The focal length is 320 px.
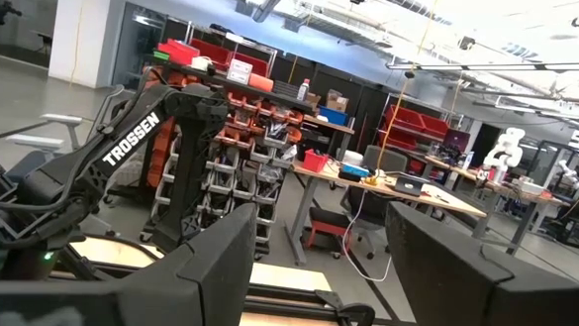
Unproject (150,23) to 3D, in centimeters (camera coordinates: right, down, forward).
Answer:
(-222.1, -223.6, 507.4)

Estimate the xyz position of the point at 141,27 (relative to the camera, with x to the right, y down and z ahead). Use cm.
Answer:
(-238.5, -217.8, 508.5)

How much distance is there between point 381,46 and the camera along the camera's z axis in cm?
525.1

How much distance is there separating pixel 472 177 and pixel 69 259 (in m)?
3.599

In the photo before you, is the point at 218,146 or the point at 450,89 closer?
the point at 218,146

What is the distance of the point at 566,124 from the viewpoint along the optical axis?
16.879ft

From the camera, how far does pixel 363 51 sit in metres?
5.342

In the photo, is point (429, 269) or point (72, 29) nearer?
point (429, 269)

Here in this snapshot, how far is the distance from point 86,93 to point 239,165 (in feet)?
13.953

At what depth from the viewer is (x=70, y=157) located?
39.0cm

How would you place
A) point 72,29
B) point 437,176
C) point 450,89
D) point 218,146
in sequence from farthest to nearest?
1. point 450,89
2. point 72,29
3. point 437,176
4. point 218,146

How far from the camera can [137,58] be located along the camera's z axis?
5141 mm

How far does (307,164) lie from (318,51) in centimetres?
345.2

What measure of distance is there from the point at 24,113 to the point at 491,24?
5892 mm

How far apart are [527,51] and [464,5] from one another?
1209 millimetres

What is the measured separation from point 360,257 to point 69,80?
5117 mm

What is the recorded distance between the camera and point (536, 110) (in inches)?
202.10

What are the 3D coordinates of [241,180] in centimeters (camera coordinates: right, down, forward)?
(-34.9, 12.8, 230.4)

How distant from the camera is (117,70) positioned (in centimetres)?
512.2

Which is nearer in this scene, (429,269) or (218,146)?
(429,269)

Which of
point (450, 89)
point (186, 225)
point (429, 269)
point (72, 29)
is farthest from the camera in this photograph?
point (450, 89)

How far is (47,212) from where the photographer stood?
0.347 meters

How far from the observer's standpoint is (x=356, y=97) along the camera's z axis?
515.8cm
